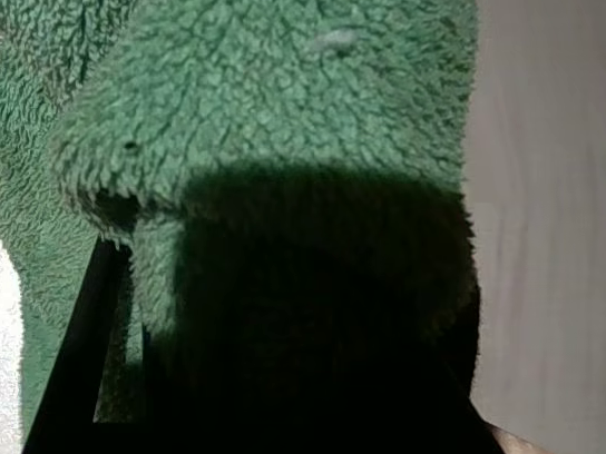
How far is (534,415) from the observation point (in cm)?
28.7

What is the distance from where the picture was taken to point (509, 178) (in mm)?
301

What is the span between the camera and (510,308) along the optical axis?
29.3cm

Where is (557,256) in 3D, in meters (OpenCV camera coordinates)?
(0.096, 0.012, 0.299)

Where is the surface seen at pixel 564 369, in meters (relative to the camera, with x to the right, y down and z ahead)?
(0.097, 0.054, 0.292)

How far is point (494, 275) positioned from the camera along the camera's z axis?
0.963 ft

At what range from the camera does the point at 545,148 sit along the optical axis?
306mm

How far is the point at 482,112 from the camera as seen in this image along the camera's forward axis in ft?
0.994

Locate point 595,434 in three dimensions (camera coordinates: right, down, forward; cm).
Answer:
(10.7, 7.8, 29.0)

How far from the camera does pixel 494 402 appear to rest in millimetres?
285

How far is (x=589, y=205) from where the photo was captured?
0.305 m

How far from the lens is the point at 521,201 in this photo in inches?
11.84
